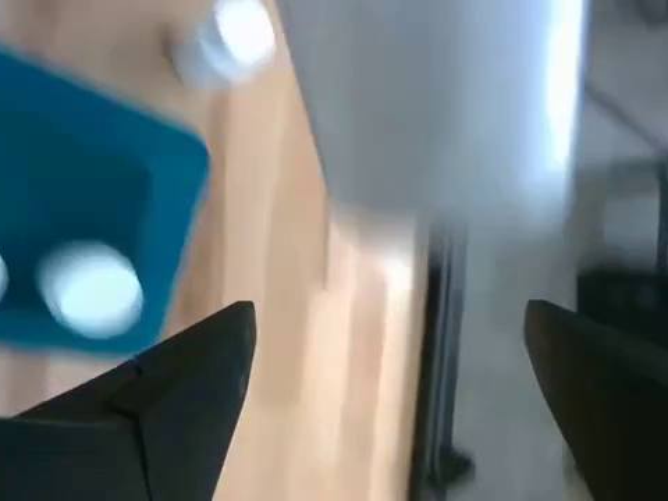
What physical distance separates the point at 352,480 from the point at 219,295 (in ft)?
0.72

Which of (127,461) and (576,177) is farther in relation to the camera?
(576,177)

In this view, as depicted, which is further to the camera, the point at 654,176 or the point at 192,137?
the point at 654,176

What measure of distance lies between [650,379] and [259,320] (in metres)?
0.30

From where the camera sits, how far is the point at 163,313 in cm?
24.4

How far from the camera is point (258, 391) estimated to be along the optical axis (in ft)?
1.16

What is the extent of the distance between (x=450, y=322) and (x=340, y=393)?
0.14 metres

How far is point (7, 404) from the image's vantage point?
0.26 m

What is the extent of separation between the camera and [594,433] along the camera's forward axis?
8.0cm

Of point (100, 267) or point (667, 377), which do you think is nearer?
point (667, 377)

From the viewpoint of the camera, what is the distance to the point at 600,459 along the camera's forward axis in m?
0.08

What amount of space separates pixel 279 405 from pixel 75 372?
0.488ft

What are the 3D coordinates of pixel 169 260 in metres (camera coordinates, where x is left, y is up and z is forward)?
(0.089, -0.006, 0.249)

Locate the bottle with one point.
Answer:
[432, 98]

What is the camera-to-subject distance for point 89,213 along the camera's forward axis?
0.920 feet

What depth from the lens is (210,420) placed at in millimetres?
80

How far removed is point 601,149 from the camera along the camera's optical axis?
2.59 meters

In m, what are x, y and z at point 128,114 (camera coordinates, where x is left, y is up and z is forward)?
(0.110, 0.073, 0.248)
